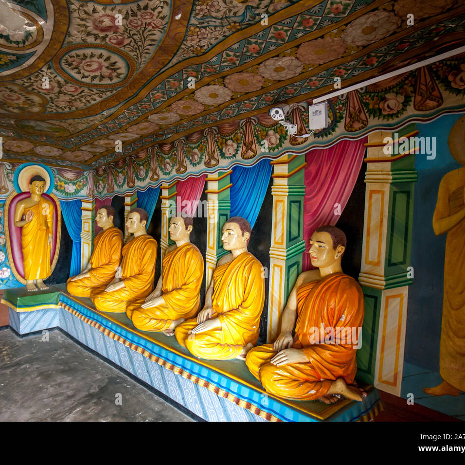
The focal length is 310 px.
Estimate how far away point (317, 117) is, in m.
2.70
